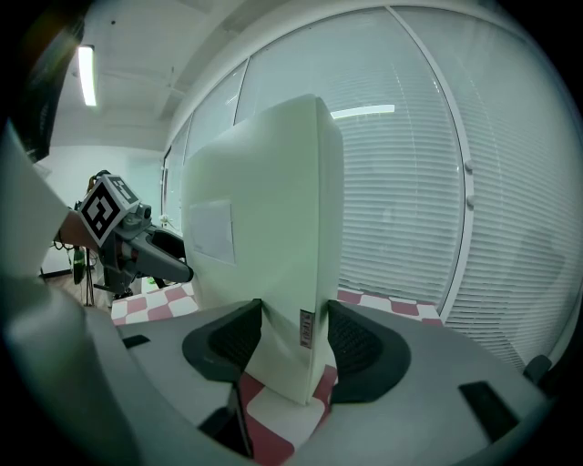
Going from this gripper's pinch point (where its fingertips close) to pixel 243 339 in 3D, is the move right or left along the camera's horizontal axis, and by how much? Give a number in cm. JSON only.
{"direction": "left", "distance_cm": 2.8}

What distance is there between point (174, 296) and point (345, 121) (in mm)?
862

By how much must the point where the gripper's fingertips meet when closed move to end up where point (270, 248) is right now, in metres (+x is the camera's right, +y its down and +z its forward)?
(-0.011, -0.041, 0.001)

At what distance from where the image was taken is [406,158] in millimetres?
337

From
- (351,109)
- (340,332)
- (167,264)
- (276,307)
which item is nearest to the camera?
(340,332)

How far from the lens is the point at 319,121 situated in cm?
8.3

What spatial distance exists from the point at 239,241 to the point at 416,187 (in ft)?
1.677

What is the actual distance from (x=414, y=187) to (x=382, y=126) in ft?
0.782

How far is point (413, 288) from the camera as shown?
358mm

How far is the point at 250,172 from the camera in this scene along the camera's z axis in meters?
0.109

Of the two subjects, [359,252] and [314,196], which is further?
[359,252]

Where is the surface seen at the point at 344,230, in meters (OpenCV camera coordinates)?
(0.187, -0.008, 0.478)

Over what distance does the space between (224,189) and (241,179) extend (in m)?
0.024

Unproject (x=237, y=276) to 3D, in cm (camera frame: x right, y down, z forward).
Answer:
(-5.4, 4.3, 12.6)

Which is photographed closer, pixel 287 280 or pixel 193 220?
pixel 287 280

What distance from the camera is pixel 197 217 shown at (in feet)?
0.472

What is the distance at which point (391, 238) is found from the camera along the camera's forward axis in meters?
0.395

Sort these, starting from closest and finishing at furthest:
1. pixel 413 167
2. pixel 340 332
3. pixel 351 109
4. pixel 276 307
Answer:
pixel 340 332 → pixel 276 307 → pixel 413 167 → pixel 351 109

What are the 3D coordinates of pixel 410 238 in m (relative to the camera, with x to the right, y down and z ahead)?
(0.375, 0.019, 0.361)

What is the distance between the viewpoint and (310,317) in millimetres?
99

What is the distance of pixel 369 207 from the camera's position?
0.425m

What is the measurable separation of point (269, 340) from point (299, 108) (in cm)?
21.1

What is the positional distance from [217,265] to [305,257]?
0.102 metres

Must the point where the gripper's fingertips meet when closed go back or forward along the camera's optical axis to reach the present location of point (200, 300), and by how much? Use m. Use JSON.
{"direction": "forward", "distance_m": 0.058}

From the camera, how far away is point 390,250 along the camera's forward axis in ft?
1.309

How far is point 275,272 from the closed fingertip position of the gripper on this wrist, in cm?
2.2
